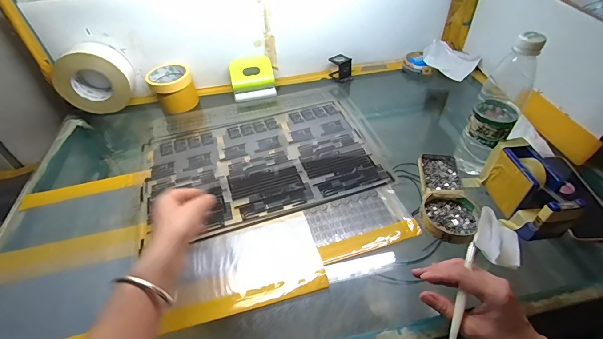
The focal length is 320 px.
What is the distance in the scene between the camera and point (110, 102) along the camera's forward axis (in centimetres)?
73.4

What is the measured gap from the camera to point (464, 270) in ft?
1.145

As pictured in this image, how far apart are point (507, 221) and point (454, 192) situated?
8.2 centimetres

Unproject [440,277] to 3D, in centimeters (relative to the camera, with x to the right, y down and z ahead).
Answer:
(15.7, 12.2, 35.6)

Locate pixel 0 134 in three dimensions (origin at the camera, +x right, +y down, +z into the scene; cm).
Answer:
(-81.5, -9.5, 85.4)

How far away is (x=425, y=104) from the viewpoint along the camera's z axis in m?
1.009

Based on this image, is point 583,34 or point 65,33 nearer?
point 583,34

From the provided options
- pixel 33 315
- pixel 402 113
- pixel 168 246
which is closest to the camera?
pixel 168 246

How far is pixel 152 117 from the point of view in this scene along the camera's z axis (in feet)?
2.710

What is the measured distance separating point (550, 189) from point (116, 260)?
606 mm

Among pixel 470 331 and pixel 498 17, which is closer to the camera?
pixel 470 331

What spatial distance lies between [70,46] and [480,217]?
84.6 cm

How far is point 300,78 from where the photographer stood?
817 mm

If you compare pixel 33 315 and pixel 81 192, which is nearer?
pixel 33 315

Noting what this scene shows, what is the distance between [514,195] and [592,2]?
0.458 meters

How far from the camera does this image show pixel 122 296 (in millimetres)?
289

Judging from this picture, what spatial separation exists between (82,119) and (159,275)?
0.632 meters

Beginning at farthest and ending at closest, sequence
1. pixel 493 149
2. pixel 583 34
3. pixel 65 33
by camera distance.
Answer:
pixel 65 33 > pixel 583 34 > pixel 493 149

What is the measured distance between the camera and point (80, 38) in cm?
66.5

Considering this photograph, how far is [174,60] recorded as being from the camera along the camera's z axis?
2.454ft

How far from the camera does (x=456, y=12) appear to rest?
2.697 ft

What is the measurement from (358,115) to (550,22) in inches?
15.30

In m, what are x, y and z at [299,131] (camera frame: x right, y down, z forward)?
(-0.004, -0.078, 0.650)
